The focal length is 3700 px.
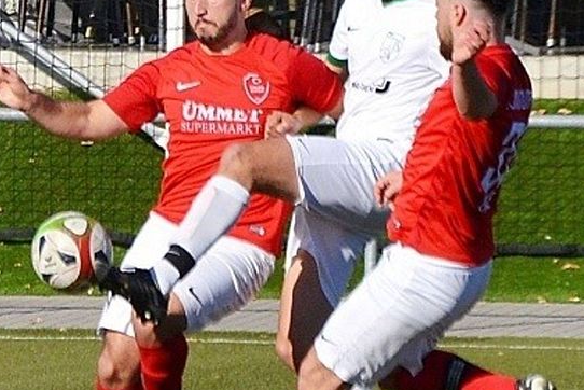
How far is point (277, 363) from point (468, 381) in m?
8.27

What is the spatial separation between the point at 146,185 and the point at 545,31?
478 centimetres

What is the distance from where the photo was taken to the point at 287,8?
3470 centimetres

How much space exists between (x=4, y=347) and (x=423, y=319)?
10966 millimetres

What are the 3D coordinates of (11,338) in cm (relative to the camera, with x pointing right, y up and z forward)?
(-176, -90, 2315)

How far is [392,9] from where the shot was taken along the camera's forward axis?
13.6 m

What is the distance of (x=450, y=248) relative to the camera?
11.6 metres

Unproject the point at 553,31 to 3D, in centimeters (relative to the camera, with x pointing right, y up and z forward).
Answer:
(235, 147, 3324)

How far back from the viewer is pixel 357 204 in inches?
503

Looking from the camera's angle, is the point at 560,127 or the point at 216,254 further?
the point at 560,127

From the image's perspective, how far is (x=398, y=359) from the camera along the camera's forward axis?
11784 millimetres

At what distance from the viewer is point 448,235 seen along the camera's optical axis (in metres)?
11.6

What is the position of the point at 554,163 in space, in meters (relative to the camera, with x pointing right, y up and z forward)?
(2.16, 0.26, 30.42)

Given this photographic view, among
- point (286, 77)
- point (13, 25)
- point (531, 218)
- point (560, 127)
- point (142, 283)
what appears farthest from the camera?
point (13, 25)

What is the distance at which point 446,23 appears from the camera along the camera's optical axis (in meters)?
11.3

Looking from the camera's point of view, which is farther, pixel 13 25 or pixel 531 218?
pixel 13 25

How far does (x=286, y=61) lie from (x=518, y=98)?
2416 mm

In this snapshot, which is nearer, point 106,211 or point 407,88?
point 407,88

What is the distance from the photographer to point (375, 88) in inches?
532

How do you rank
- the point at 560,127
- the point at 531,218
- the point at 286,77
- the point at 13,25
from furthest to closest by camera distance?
the point at 13,25
the point at 531,218
the point at 560,127
the point at 286,77

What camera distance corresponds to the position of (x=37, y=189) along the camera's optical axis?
30.7 metres

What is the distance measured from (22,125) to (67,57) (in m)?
2.04

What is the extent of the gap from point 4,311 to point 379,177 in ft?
44.1
